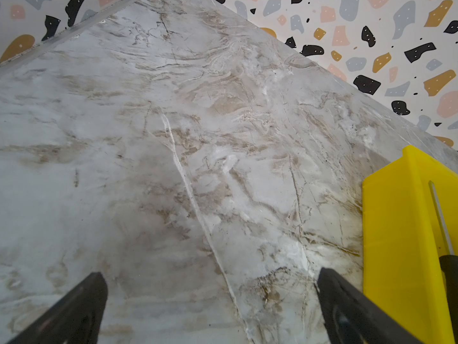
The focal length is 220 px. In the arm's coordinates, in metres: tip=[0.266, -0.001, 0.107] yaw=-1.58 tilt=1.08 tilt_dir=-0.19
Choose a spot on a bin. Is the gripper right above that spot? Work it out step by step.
Bin: at (401, 226)
Spot straight below the gripper: (169, 301)
Error right in the picture ≈ 0.229 m
Error up in the picture ≈ 0.063 m
Picture right, in the arm's axes = (cos(yaw), sin(yaw)) = (cos(-1.58), sin(-1.58)) = (-0.009, -1.000)
Picture up, in the arm's axes = (-sin(yaw), cos(yaw)) = (1.000, -0.009)
Move = error right × picture right + error up × picture up = 0.229 × (-0.009, -1.000) + 0.063 × (1.000, -0.009) = (0.061, -0.230) m
Target = tip + move = (0.266, -0.001) + (0.061, -0.230) = (0.327, -0.231) m
Distance to move = √(0.061² + (-0.230)²) = 0.238 m
Lined up (within 0.02 m)? 0.238 ≥ 0.02, so no
